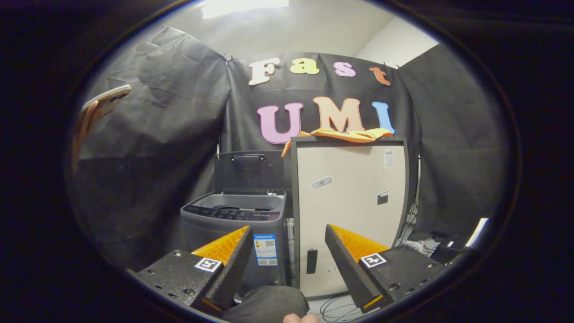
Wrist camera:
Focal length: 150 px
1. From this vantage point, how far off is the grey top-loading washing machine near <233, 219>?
360 mm
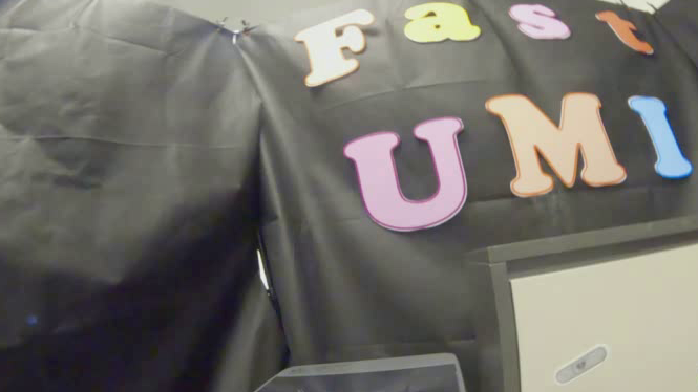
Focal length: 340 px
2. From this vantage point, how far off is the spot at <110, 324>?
397 mm
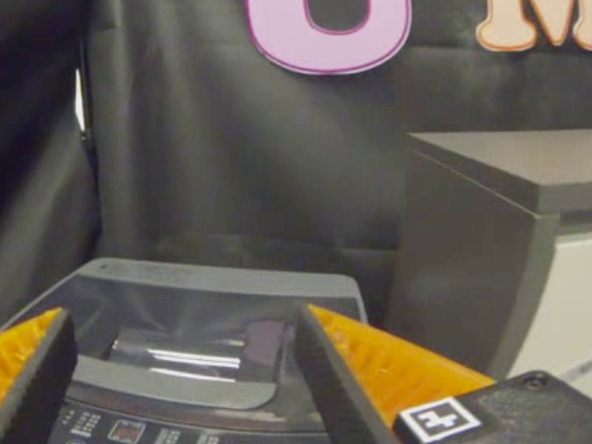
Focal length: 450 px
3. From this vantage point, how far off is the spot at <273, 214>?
678 mm
